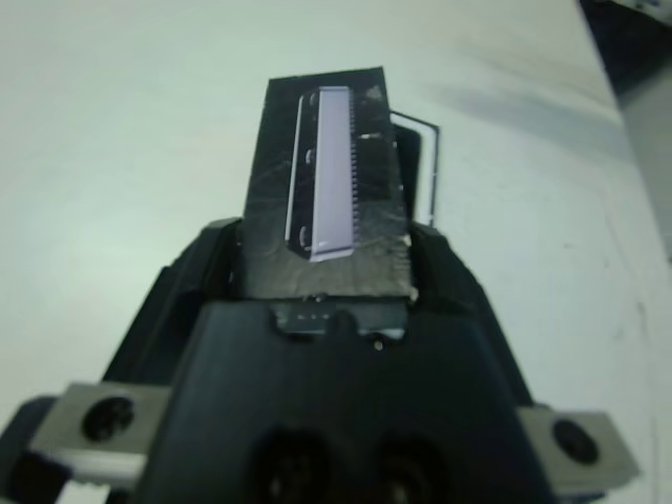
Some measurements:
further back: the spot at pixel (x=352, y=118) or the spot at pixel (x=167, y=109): spot at pixel (x=167, y=109)
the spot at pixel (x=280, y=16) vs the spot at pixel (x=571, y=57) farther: spot at pixel (x=571, y=57)
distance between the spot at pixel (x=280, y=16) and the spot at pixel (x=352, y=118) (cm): 21.8
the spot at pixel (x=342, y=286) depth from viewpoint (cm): 9.6
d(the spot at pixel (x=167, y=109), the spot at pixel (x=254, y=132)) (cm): 5.7
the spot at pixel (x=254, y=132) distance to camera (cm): 20.9
